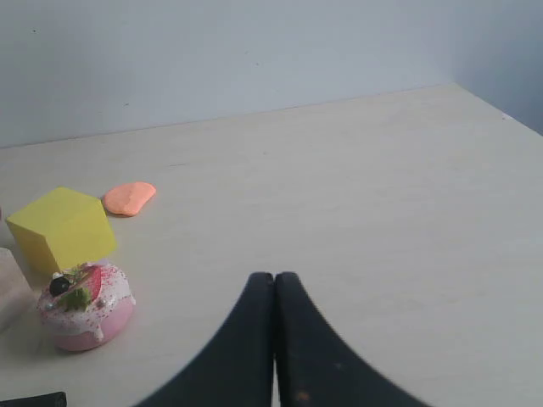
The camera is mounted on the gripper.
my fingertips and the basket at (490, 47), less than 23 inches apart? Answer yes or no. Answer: I don't see any basket in this image.
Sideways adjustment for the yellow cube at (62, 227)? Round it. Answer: 7 inches to the left
